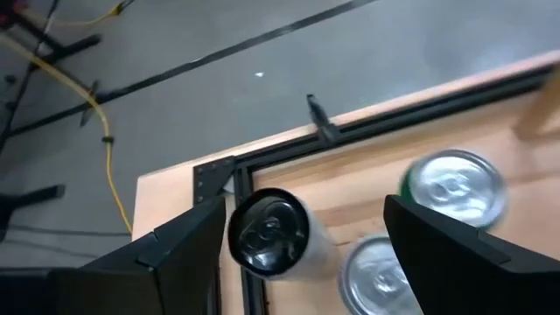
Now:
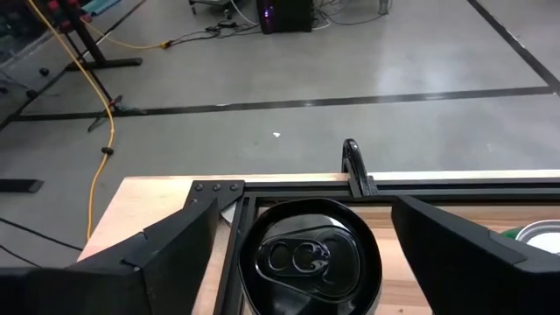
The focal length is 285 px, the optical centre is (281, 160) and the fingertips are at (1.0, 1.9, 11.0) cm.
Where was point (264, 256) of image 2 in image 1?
[244, 242]
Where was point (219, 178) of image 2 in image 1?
[213, 158]
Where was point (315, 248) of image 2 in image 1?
[270, 224]
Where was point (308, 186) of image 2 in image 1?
[284, 146]
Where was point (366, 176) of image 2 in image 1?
[328, 125]
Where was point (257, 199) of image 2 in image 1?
[248, 168]
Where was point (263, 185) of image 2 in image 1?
[249, 155]
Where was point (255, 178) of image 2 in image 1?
[242, 149]
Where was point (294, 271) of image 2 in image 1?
[264, 242]
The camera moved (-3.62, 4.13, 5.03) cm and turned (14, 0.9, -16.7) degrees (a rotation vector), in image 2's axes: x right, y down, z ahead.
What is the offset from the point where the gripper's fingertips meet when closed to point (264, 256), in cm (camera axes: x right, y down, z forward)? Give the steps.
Match in image 1: (244, 242)
Lens distortion: small
With the camera's turn undone = (244, 242) rotated by (-14, -0.9, 16.7) degrees = (200, 307)
Shift in x = 200 - 264 = -64 px
Pixels from centre = 200 - 281 = -81 px
Depth = (focal length * move right - pixels from centre * move ahead) / shift = (285 * (-3.62) - (-81) * 5.03) / (-64) = (-1031.7 - (-407.43)) / (-64) = -624.27 / (-64) = 9.8 cm
Right of the camera = (x - centre x) * depth / focal length = (264 - 281) * 9.8 / 285 = -0.6 cm
Down from the camera = (y - centre y) * depth / focal length = (256 - 160) * 9.8 / 285 = 3.3 cm
From the fingertips = (right, down, depth) - fingertips = (-0.6, 3.3, 9.8) - (1.0, 1.9, 11.0) = (-1.6, 1.4, -1.2) cm
Would the fingertips close on that exact spot? yes
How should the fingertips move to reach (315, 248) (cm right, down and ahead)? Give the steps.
Match in image 1: (270, 224)
Lens distortion: small
With the camera's turn undone = (270, 224) rotated by (-14, -0.9, 16.7) degrees = (234, 295)
Shift in x = 234 - 315 = -81 px
Pixels from centre = 234 - 281 = -47 px
Depth = (focal length * move right - pixels from centre * move ahead) / shift = (285 * (-3.62) - (-47) * 5.03) / (-81) = (-1031.7 - (-236.41)) / (-81) = -795.29 / (-81) = 9.8 cm
Right of the camera = (x - centre x) * depth / focal length = (315 - 281) * 9.8 / 285 = 1.2 cm
Down from the camera = (y - centre y) * depth / focal length = (248 - 160) * 9.8 / 285 = 3.0 cm
From the fingertips = (right, down, depth) - fingertips = (1.2, 3.0, 9.8) - (1.0, 1.9, 11.0) = (0.2, 1.1, -1.2) cm
Would the fingertips close on that exact spot? yes
